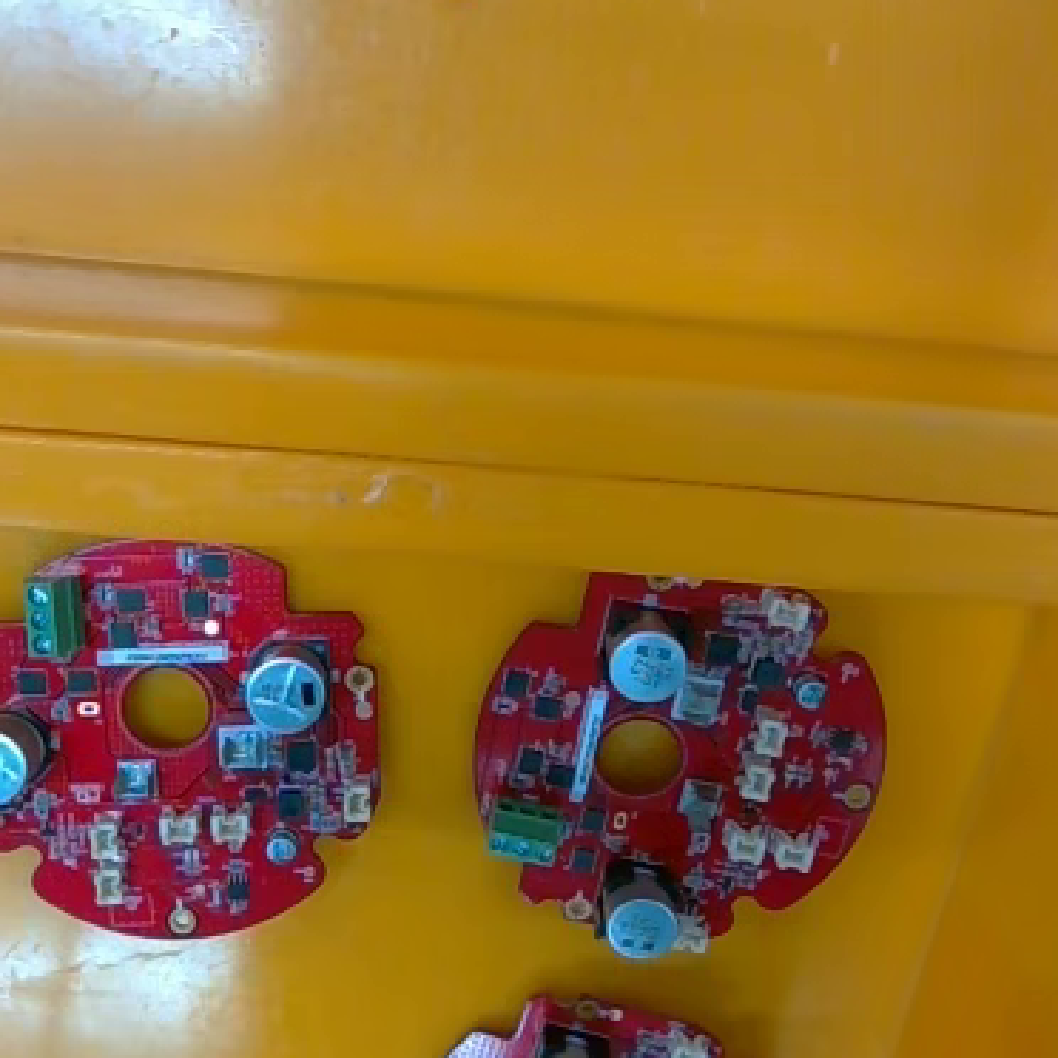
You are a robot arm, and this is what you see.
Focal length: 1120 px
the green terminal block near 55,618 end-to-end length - 1.7 cm
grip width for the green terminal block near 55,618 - 1.1 cm
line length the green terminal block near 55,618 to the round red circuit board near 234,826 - 6.0 cm
